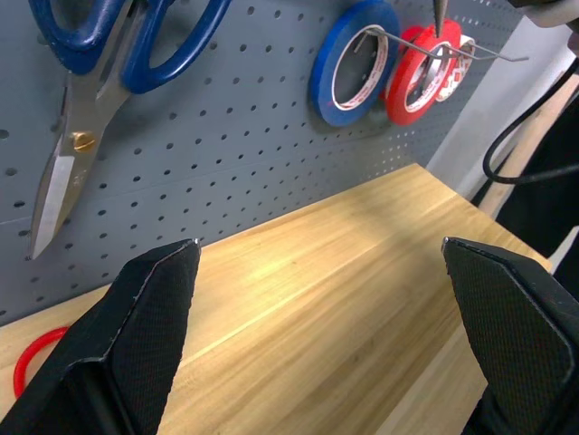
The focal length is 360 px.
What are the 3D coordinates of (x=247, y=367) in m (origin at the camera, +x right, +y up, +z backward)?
(-0.034, -0.125, -0.296)

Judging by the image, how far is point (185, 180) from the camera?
0.293 meters

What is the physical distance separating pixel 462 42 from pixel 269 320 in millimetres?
390

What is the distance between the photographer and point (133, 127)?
226mm

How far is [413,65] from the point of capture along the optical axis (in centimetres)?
36.3

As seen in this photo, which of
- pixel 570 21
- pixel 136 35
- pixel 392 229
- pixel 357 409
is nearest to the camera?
pixel 136 35

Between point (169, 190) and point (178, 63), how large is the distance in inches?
5.64

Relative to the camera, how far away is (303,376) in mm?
306

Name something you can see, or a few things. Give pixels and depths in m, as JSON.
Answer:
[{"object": "blue roll", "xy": [352, 60], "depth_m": 0.330}]

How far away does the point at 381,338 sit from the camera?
36.1cm

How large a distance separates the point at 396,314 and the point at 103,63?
357mm

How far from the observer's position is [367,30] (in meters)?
0.304

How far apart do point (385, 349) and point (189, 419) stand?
7.71 inches

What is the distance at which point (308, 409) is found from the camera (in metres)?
0.288

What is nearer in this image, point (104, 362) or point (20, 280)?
point (104, 362)

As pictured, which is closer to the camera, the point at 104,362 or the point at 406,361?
the point at 104,362

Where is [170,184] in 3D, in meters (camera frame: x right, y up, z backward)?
(-0.094, 0.028, -0.285)

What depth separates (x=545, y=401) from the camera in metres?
0.063
